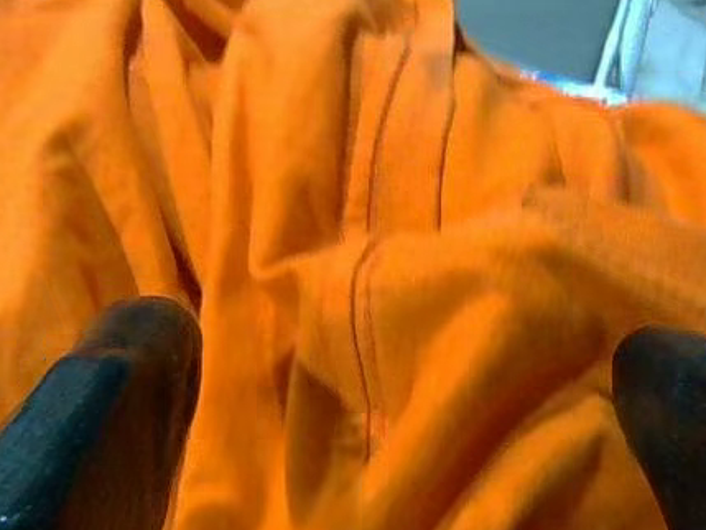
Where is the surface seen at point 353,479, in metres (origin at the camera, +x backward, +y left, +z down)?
(-0.104, 0.000, 0.034)

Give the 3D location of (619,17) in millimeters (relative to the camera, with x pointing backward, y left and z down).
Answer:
(-662, -264, -244)

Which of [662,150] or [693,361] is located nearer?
[693,361]

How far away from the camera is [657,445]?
86mm

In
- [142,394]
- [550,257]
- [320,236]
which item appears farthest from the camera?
[320,236]

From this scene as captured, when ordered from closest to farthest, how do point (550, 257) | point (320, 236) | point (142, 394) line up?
point (142, 394) < point (550, 257) < point (320, 236)

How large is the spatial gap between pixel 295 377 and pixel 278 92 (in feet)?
0.213

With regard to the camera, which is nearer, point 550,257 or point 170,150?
point 550,257

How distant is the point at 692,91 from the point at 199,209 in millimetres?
1278

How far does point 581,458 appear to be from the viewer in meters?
0.098

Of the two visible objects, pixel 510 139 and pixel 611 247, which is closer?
pixel 611 247

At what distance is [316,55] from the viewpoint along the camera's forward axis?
0.483 ft

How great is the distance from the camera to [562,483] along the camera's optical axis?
9.7 cm

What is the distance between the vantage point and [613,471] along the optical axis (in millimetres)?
98

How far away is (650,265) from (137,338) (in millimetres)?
78

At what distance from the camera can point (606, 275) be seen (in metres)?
0.101

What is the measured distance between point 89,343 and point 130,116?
0.297ft

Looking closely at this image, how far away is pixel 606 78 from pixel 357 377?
0.564 m

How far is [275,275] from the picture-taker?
0.398ft

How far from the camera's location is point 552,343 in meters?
0.100

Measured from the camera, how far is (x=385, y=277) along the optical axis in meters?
0.104

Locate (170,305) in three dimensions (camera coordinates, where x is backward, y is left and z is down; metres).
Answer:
(-0.100, 0.027, 0.006)

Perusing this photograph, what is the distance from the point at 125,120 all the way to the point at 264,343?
68mm
